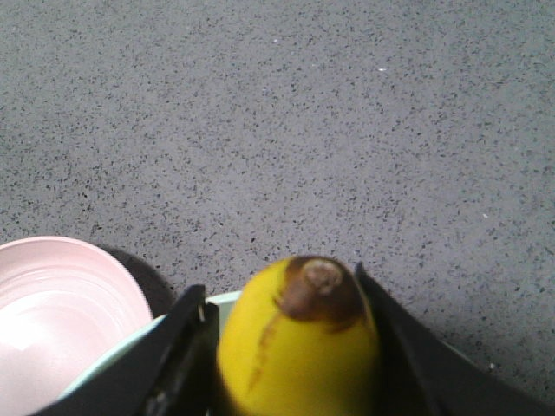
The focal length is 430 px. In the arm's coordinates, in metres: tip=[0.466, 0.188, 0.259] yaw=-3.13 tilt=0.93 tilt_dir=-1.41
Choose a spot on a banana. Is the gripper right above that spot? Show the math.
Banana: pixel (299, 344)
Where the gripper would land: (285, 315)
Gap right in the picture ≈ 0.009 m
Gap up in the picture ≈ -0.016 m
Picture right, in the arm's axes = (cos(yaw), sin(yaw)) = (cos(-3.13), sin(-3.13)) = (-1.000, -0.012)
Picture up, in the arm's axes = (-sin(yaw), cos(yaw)) = (0.012, -1.000)
Move = gap right * picture right + gap up * picture up = 0.009 * (-1.000, -0.012) + (-0.016) * (0.012, -1.000) = (-0.009, 0.016) m
Goal = tip + move = (0.466, 0.188) + (-0.009, 0.016) = (0.457, 0.204) m
Length of the move = sqrt((-0.009)^2 + 0.016^2) = 0.018 m
Lined up (within 0.02 m)? 0.018 < 0.02, so yes
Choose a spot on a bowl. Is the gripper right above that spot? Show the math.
Bowl: pixel (72, 302)
Where the gripper would land: (285, 315)
Gap right in the picture ≈ -0.164 m
Gap up in the picture ≈ 0.057 m
Picture right, in the arm's axes = (cos(yaw), sin(yaw)) = (cos(-3.13), sin(-3.13)) = (-1.000, -0.012)
Picture up, in the arm's axes = (-sin(yaw), cos(yaw)) = (0.012, -1.000)
Move = gap right * picture right + gap up * picture up = -0.164 * (-1.000, -0.012) + 0.057 * (0.012, -1.000) = (0.165, -0.055) m
Goal = tip + move = (0.466, 0.188) + (0.165, -0.055) = (0.631, 0.133) m
Length of the move = sqrt(0.165^2 + (-0.055)^2) = 0.174 m
Lined up (within 0.02 m)? 0.174 >= 0.02, so no
